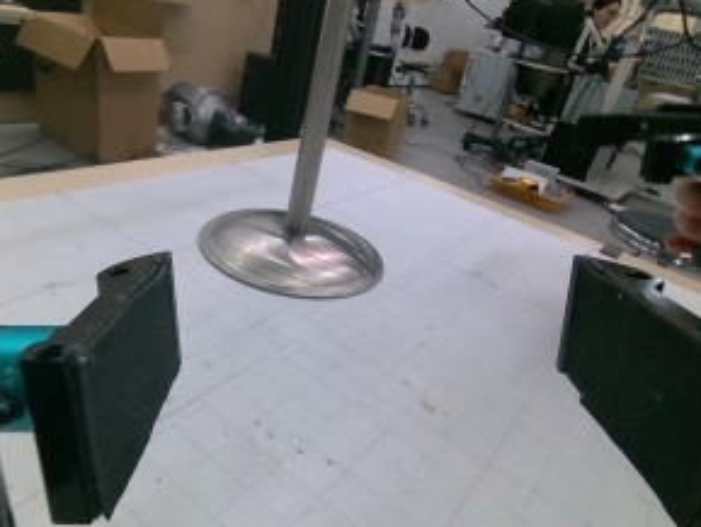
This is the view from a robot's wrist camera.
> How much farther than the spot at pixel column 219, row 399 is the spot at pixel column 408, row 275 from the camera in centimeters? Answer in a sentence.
Depth-wise, the spot at pixel column 408, row 275 exceeds the spot at pixel column 219, row 399 by 17.0 cm.
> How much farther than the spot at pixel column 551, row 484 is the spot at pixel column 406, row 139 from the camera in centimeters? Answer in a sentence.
Depth-wise, the spot at pixel column 406, row 139 exceeds the spot at pixel column 551, row 484 by 340.2 cm.
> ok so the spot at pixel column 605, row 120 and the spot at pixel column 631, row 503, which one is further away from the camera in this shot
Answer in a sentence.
Comparing how far the spot at pixel column 605, row 120 and the spot at pixel column 631, row 503 are from the camera, the farther is the spot at pixel column 605, row 120.
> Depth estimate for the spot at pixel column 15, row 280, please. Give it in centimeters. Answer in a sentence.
The distance from the camera to the spot at pixel column 15, row 280 is 30.6 cm.
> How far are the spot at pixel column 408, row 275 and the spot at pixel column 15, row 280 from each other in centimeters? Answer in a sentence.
Going straight from the spot at pixel column 408, row 275 to the spot at pixel column 15, row 280 covers 27.9 cm.
